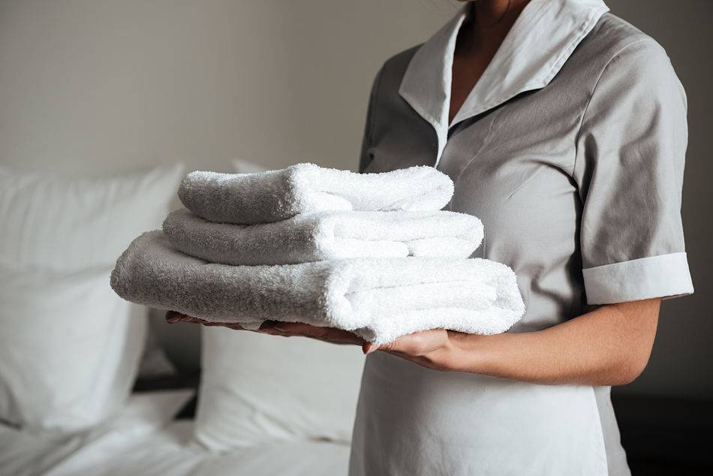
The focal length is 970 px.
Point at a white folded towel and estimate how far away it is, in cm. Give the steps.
Position in the image: (324, 290)
Endpoints: (111, 278), (522, 302)
Size in pixels = √((522 - 111)² + (302 - 278)²) = 412 px
True size ≈ 33.2 cm
Distance from the camera = focal length × true size / size in pixels = 970 × 33.2 / 412 = 78.2 cm
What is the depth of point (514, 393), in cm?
97.1
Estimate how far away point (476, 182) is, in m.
0.97
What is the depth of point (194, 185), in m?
0.83
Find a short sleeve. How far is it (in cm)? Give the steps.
Position in the image: (633, 179)
Endpoints: (629, 300), (638, 41)
Size in pixels = √((638 - 629)² + (300 - 41)²) = 259 px
True size ≈ 24.4 cm
Distance from the camera = focal length × true size / size in pixels = 970 × 24.4 / 259 = 91.4 cm
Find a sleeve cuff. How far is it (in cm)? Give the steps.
Position in the image: (639, 279)
Endpoints: (585, 286), (690, 272)
Size in pixels = √((690 - 585)² + (286 - 272)²) = 106 px
True size ≈ 9.9 cm
Distance from the camera = focal length × true size / size in pixels = 970 × 9.9 / 106 = 90.6 cm
